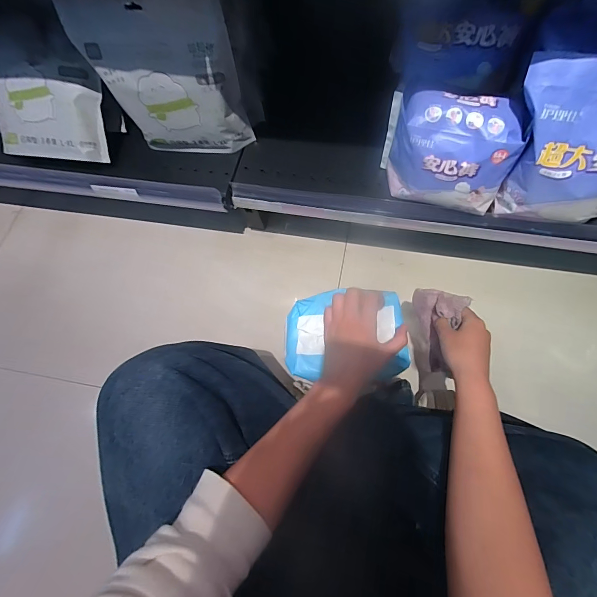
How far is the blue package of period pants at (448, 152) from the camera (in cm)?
47.5
